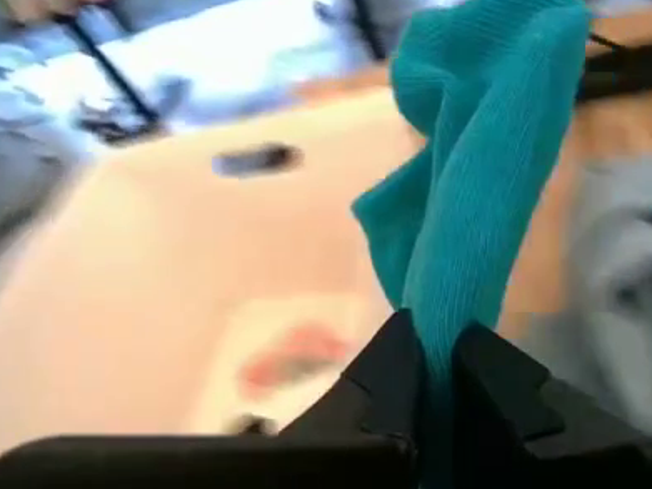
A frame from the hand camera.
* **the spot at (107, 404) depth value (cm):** 47
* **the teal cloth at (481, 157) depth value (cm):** 10
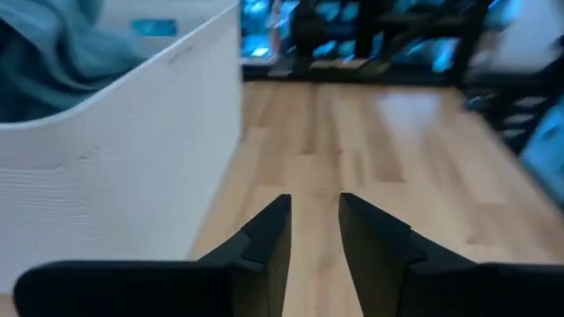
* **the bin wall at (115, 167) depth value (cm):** 17
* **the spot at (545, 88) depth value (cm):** 69
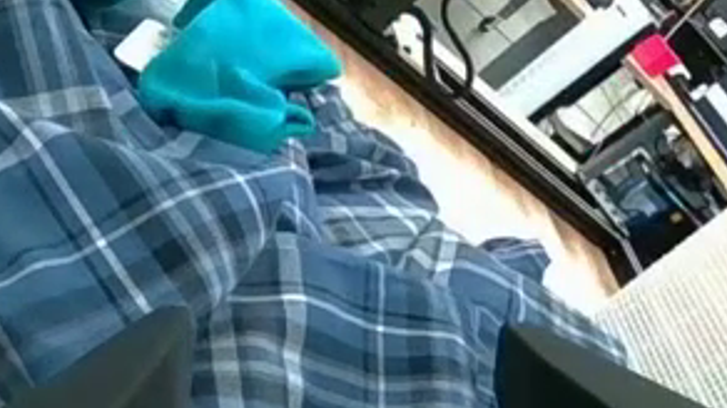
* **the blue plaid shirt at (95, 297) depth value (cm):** 15
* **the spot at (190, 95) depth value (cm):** 21
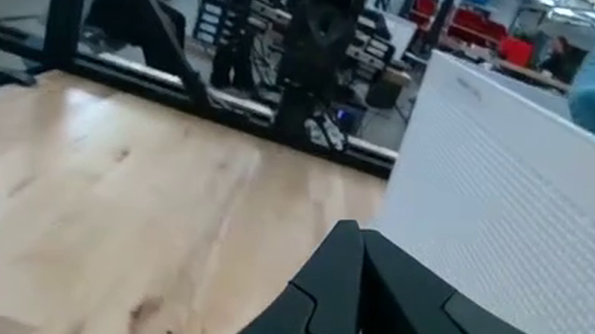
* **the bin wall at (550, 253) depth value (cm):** 19
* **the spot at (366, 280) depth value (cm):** 9
